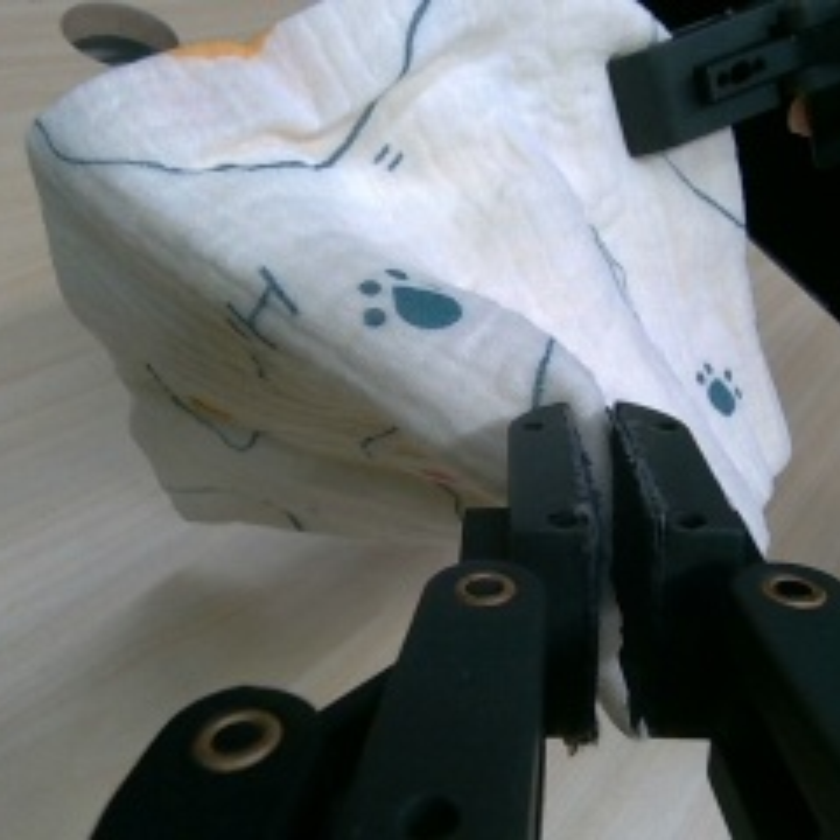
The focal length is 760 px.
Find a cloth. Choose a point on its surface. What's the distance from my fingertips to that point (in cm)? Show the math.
Where the fingertips would meet: pixel (590, 470), depth ≈ 11.4 cm
Cloth: pixel (358, 260), depth ≈ 10.4 cm
Ahead = object depth − fingertip depth = 10.4 − 11.4 = -1.0 cm
Right of the fingertips ≈ -3.2 cm
Down from the fingertips ≈ -2.9 cm
Distance = √(ahead² + right² + down²) = √((-1.0)² + (-3.2)² + (-2.9)²) = 4.4 cm
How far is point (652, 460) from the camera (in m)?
0.091
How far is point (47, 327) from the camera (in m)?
0.266
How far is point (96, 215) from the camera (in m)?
0.106
